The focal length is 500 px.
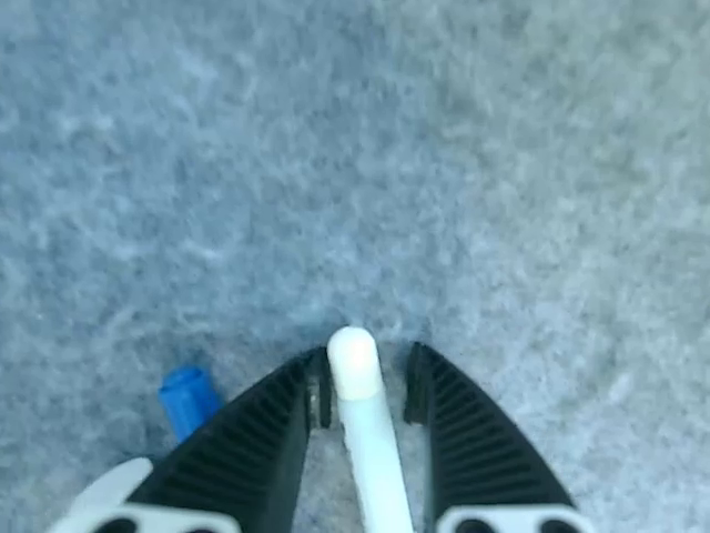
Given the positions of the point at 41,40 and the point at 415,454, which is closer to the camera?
the point at 41,40

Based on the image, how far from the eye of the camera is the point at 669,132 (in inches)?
4.29

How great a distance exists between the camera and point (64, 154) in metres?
0.106

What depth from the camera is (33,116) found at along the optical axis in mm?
104

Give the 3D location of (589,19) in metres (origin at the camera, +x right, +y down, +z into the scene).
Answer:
(0.045, -0.051, 0.103)

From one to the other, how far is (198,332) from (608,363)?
3.89 inches

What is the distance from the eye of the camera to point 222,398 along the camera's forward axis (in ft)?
0.399

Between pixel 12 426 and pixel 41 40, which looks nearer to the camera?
pixel 41 40

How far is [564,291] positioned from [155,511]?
0.093 m

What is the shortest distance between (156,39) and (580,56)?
0.285 ft

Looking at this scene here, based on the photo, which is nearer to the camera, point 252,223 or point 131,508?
point 131,508

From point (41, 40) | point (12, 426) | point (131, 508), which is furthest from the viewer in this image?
point (12, 426)

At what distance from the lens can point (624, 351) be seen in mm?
122

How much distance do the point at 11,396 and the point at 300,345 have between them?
0.233ft

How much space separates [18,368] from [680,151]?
0.159 meters

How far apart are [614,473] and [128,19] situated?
0.155 m

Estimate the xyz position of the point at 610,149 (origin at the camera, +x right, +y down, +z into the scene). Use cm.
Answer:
(5.3, -2.6, 10.9)

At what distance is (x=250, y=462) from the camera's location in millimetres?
87

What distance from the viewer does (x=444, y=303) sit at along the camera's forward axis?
0.117 metres

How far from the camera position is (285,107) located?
0.345 feet

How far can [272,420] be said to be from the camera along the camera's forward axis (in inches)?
3.80

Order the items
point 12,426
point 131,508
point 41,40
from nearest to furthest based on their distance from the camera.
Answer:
point 131,508 < point 41,40 < point 12,426

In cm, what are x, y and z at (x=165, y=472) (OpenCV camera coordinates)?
(-3.4, 3.4, 8.3)
